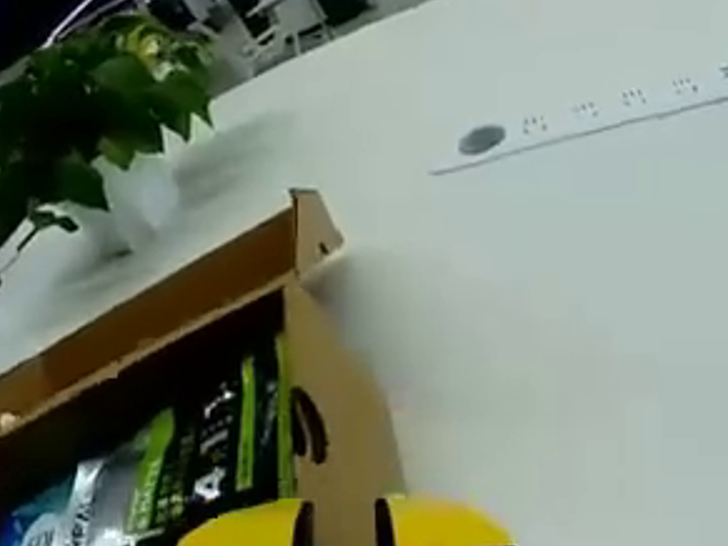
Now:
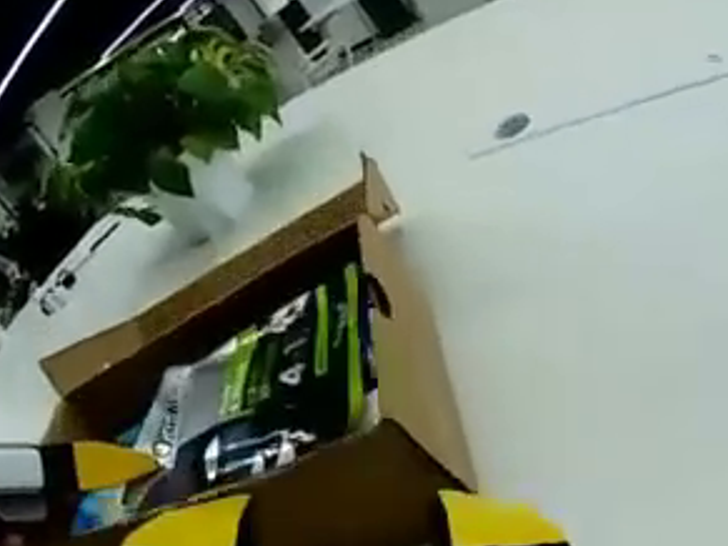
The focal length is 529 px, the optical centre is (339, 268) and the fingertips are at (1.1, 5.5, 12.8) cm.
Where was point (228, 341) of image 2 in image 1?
[141, 430]
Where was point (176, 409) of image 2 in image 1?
[86, 515]
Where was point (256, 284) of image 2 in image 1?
[171, 350]
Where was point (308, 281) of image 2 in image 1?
[232, 353]
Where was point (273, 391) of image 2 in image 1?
[187, 506]
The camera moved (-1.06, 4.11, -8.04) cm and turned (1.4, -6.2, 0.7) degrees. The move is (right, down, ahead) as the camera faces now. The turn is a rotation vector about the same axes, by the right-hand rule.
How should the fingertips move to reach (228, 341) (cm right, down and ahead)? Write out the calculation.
Match in image 1: (141, 430)
Lens distortion: too large to triangulate
Depth by eye ≈ 33.1 cm
Right of the camera ≈ -7.1 cm
Down from the camera ≈ 4.7 cm
From the fingertips = (right, down, depth) - fingertips = (-7.1, 4.7, 33.1) - (1.1, 5.5, 12.8) = (-8.2, -0.8, 20.3) cm
If I closed now, would that point be between the fingertips? no
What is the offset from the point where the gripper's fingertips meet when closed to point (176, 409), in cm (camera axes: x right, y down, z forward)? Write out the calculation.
Match in image 1: (86, 515)
Lens distortion: too large to triangulate
Depth by eye ≈ 30.9 cm
Right of the camera ≈ -10.1 cm
Down from the camera ≈ 8.7 cm
From the fingertips = (right, down, depth) - fingertips = (-10.1, 8.7, 30.9) - (1.1, 5.5, 12.8) = (-11.2, 3.2, 18.1) cm
If I closed now, would that point be between the fingertips? no
